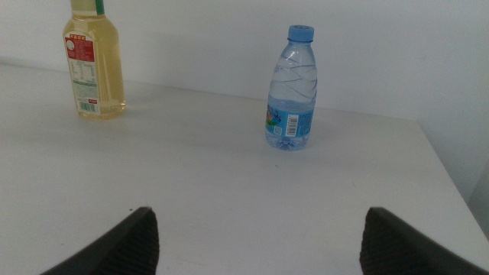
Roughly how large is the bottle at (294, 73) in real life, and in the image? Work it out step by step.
True size: about 16.7 cm
Edges: (284, 149), (302, 25)
Size in pixels = sqrt((302 - 284)^2 + (149 - 25)^2) = 125 px
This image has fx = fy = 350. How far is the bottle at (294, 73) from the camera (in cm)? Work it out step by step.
Distance from the camera = focal length * true size / size in pixels = 350 * 16.7 / 125 = 46.8 cm
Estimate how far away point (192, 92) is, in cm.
66.8
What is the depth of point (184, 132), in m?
0.523
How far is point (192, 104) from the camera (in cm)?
61.8
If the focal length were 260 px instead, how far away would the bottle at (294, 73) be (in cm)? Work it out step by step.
Distance from the camera = focal length * true size / size in pixels = 260 * 16.7 / 125 = 34.7 cm
